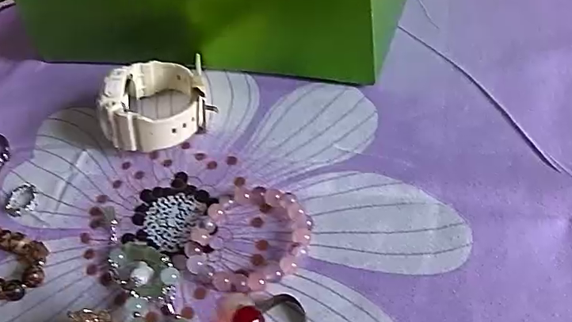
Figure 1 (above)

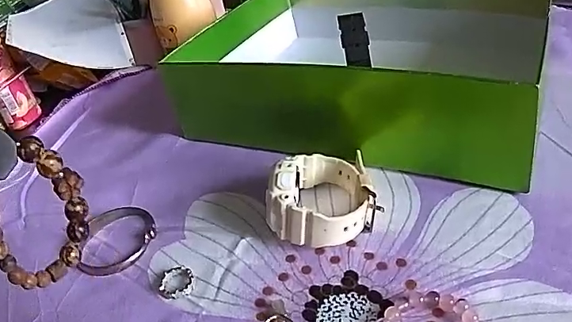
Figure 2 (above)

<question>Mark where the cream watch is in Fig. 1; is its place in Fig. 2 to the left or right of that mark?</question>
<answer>right</answer>
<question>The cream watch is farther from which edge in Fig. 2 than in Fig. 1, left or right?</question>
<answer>left</answer>
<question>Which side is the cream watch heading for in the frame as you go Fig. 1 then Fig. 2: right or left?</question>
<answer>right</answer>
